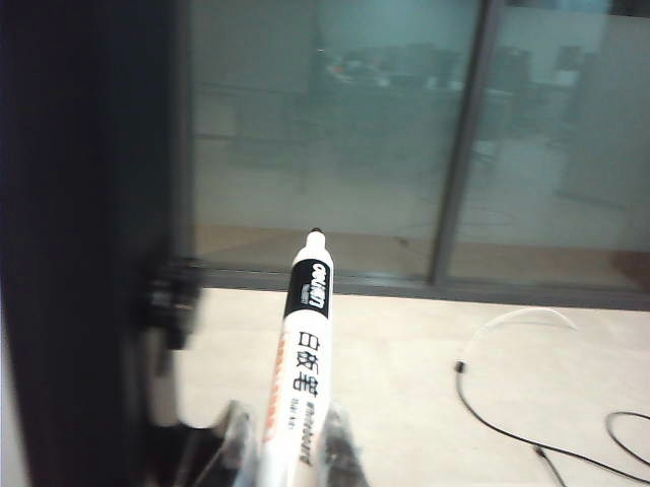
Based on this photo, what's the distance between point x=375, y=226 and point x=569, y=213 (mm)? 792 mm
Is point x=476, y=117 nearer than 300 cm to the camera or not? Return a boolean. true
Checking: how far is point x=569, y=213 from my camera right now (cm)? 189.2 cm
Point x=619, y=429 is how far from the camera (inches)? 55.7 in
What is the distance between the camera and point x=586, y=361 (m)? 1.748 m
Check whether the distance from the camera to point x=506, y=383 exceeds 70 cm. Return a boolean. true
